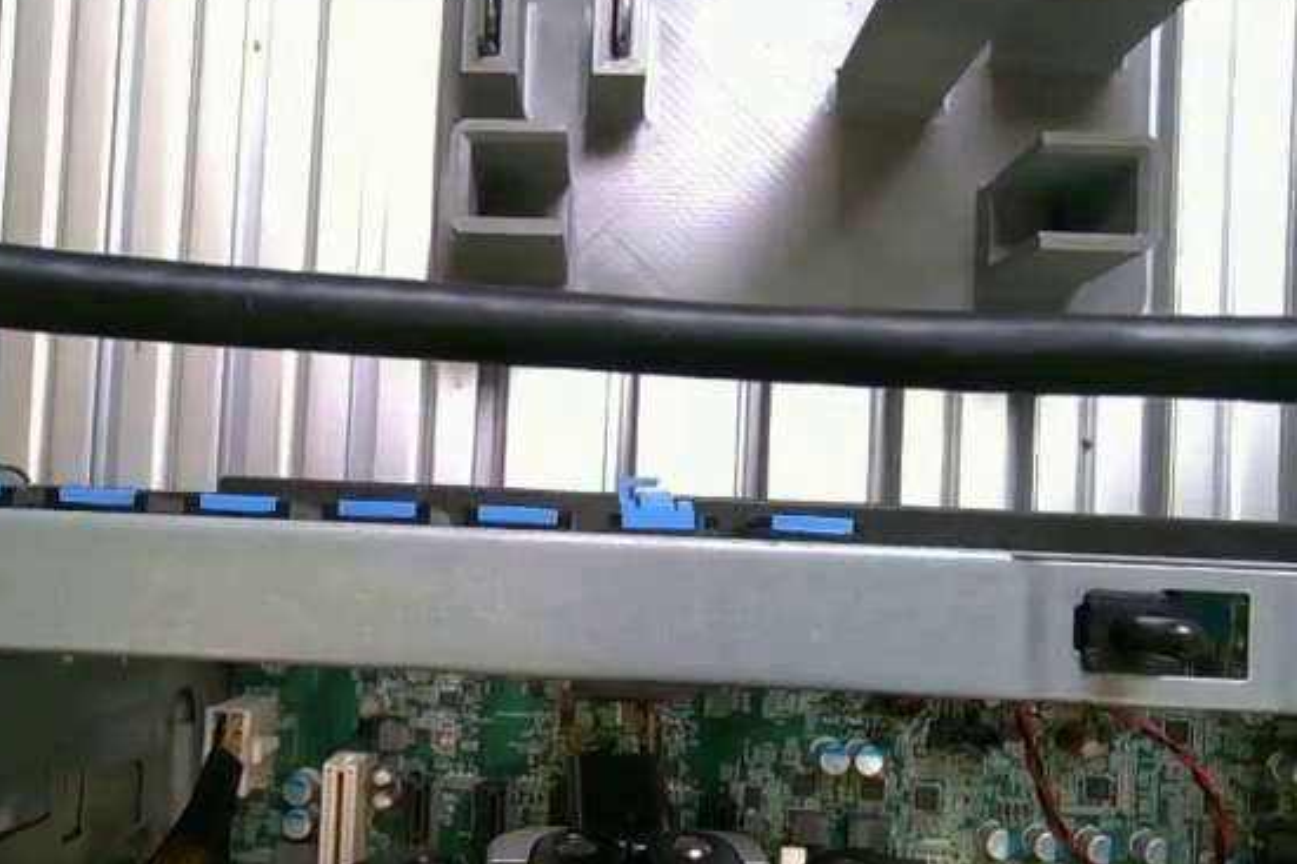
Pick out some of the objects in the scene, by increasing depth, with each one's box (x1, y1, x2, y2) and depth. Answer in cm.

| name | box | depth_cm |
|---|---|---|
| blue plastic clip | [56, 485, 137, 509] | 13.0 |
| blue plastic clip | [334, 499, 419, 523] | 13.3 |
| blue plastic clip | [619, 478, 699, 532] | 14.1 |
| gray plastic holder | [975, 132, 1160, 311] | 25.2 |
| gray plastic holder | [443, 120, 570, 287] | 25.6 |

